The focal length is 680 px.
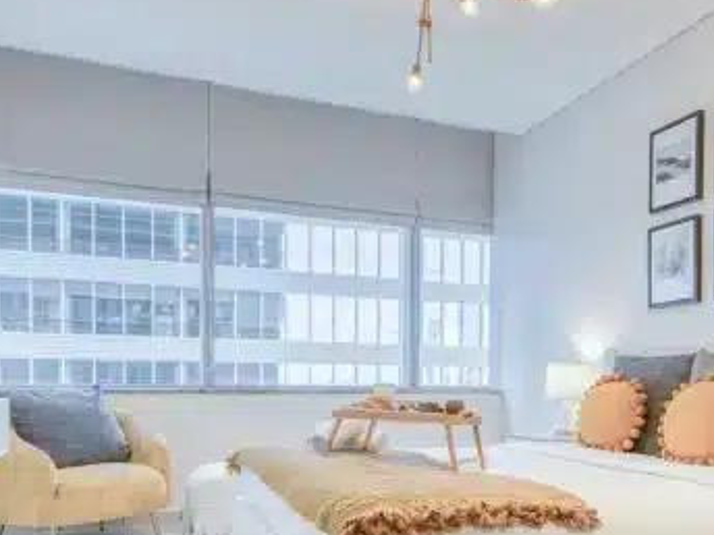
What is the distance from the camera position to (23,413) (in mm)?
3725

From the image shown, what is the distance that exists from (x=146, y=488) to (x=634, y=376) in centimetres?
259

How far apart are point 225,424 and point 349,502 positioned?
329 cm

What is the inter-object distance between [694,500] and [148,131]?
4.16m

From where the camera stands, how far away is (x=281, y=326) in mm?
5238

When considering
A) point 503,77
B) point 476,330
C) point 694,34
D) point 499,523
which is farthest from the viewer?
point 476,330

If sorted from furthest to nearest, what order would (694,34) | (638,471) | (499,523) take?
(694,34) → (638,471) → (499,523)

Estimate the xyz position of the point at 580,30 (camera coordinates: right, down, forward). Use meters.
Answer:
(1.24, -1.28, 3.83)

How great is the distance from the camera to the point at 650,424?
304 centimetres

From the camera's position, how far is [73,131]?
15.6 feet

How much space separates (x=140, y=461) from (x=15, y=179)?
6.63 feet

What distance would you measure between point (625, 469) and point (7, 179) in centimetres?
406

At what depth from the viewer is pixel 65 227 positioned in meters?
4.83

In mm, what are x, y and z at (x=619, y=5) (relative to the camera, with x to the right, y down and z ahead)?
(1355, -1321, 3564)

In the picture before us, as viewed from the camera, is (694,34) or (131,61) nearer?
(694,34)

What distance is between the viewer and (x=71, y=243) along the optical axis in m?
4.84

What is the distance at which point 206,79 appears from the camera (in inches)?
189

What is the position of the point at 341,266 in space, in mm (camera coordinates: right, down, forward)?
(-102, 18, 5485)

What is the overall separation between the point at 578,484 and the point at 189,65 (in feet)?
11.7

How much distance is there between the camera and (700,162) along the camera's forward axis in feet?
11.7

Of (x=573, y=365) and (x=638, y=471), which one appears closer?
(x=638, y=471)

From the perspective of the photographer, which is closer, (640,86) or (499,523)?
(499,523)

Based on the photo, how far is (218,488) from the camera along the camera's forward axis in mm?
3888
